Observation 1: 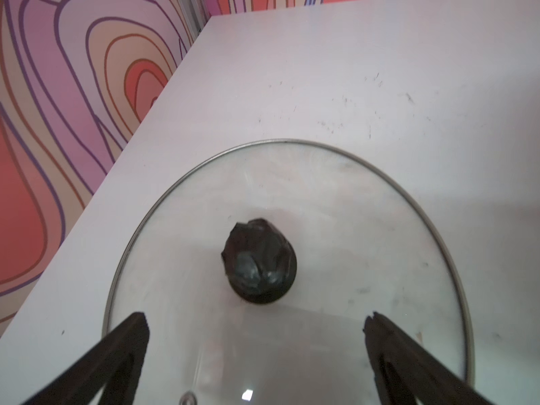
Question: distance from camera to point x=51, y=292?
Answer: 19.0 centimetres.

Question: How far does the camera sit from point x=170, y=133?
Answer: 26.9 centimetres.

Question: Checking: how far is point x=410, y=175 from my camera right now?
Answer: 19.0 centimetres.

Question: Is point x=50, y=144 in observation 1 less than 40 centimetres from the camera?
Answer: Yes.

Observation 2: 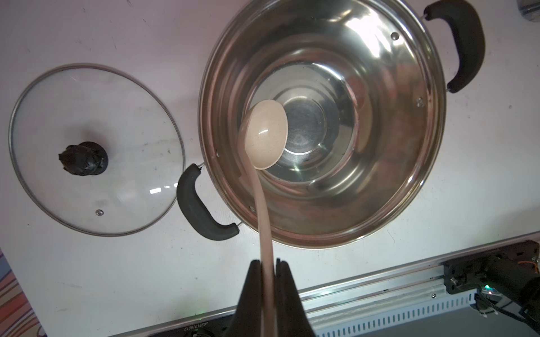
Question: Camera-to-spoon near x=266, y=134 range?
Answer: 26.9 centimetres.

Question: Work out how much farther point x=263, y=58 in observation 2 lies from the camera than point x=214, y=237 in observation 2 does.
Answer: 3.5 centimetres.

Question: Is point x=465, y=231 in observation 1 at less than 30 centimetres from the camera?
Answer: Yes.

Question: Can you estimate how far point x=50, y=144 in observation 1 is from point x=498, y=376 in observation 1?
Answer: 39.5 centimetres.

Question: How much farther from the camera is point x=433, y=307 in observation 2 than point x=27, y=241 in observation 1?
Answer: 18.3 centimetres.

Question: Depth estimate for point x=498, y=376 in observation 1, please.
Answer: 12.5 centimetres.

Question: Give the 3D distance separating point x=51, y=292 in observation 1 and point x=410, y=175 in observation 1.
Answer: 31.9 centimetres.

